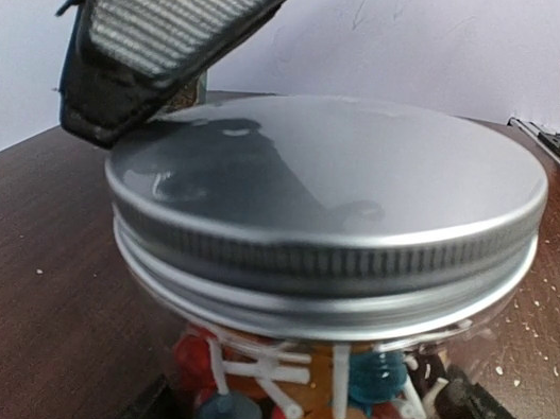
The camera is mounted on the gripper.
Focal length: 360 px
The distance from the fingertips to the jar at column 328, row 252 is 6.9 centimeters.
